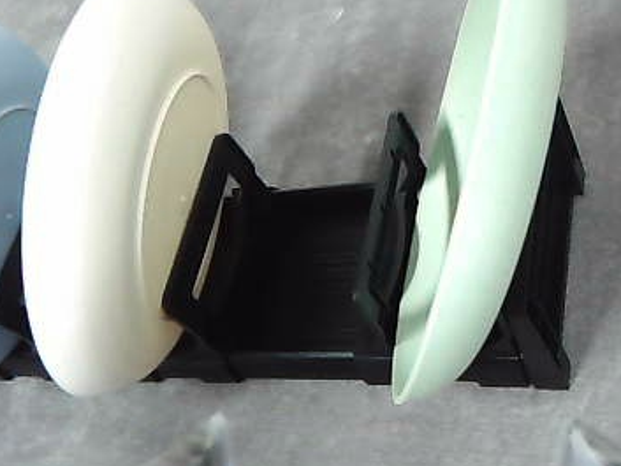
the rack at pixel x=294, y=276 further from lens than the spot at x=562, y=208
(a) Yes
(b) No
(a) Yes
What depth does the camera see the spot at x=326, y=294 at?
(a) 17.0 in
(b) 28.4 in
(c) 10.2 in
(a) 17.0 in
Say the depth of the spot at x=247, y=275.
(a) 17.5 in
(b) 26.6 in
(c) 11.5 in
(a) 17.5 in
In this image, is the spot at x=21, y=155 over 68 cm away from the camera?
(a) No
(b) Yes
(a) No
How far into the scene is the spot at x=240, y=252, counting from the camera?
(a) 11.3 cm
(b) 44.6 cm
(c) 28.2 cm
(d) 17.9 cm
(b) 44.6 cm
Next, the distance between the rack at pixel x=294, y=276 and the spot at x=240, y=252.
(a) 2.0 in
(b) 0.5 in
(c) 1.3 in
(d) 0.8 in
(c) 1.3 in
